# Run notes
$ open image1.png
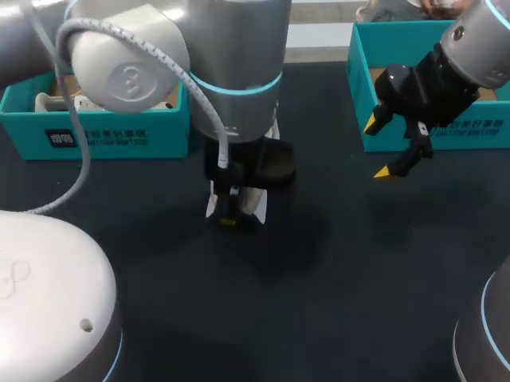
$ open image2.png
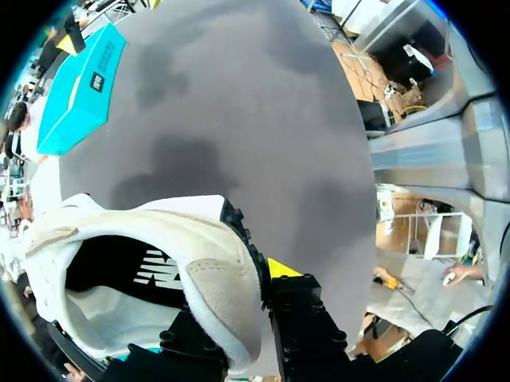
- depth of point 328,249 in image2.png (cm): 34.0
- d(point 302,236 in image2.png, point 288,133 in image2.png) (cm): 21.3
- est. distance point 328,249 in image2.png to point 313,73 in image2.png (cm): 41.5
